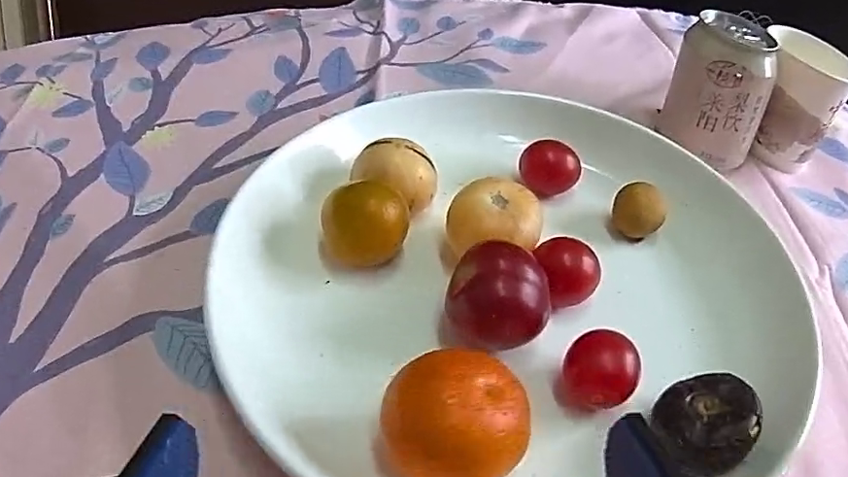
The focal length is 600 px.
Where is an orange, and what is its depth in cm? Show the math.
Location: (456, 420)
Edges: (379, 423), (531, 423)
Apparent size = 531 - 379 = 152 px
Actual size ≈ 4.6 cm
Depth = focal length × actual size / apparent size = 600 × 4.6 / 152 = 18.2 cm
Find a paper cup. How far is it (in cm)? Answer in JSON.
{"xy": [803, 99], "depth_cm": 30.2}
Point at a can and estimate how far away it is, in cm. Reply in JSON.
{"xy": [719, 101], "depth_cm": 30.7}
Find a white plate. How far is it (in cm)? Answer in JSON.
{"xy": [292, 346], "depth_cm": 22.3}
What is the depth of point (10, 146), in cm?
32.2
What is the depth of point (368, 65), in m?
0.387
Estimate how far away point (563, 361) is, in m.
0.210
